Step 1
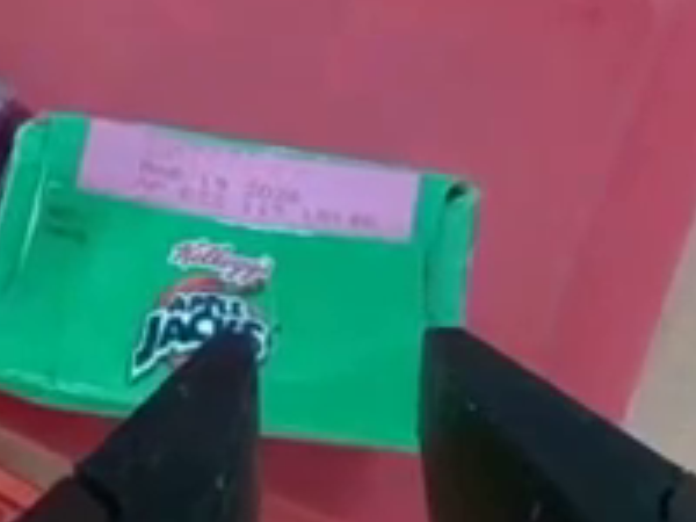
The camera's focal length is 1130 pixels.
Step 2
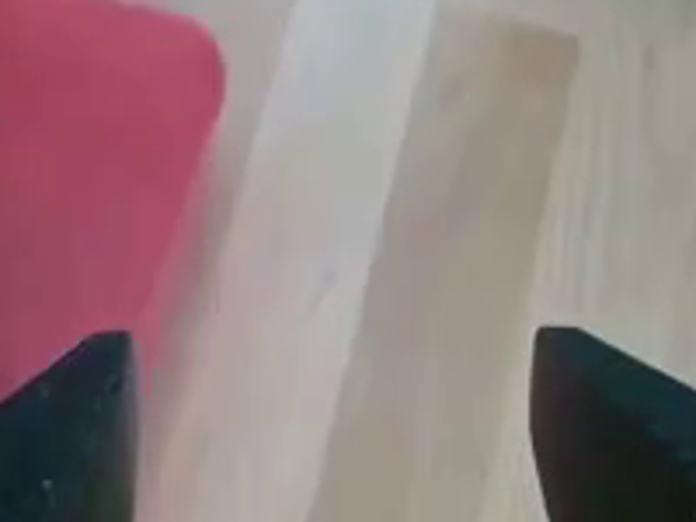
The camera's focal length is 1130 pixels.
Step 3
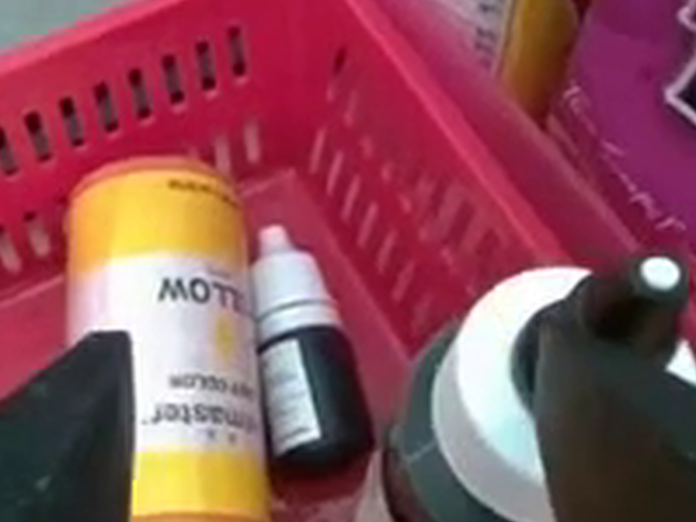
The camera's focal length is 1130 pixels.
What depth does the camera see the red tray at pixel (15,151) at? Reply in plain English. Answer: 0.201 m, roughly.
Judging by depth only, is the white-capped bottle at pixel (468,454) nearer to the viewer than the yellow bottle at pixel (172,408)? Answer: Yes
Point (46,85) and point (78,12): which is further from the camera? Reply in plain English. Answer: Probably point (78,12).
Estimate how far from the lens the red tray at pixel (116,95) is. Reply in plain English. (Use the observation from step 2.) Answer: The red tray at pixel (116,95) sits about 0.331 m away.
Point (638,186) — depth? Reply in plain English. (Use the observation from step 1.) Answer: 0.283 m.
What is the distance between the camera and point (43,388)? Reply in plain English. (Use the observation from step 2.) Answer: Roughly 0.090 m from the viewpoint.
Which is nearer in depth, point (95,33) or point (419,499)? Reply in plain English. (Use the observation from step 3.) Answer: Point (419,499) sits closer.
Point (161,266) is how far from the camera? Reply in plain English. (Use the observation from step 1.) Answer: That's 0.171 m.
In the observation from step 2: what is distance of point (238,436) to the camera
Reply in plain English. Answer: The depth is 0.337 m.
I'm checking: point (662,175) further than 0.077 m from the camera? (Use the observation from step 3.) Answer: Yes
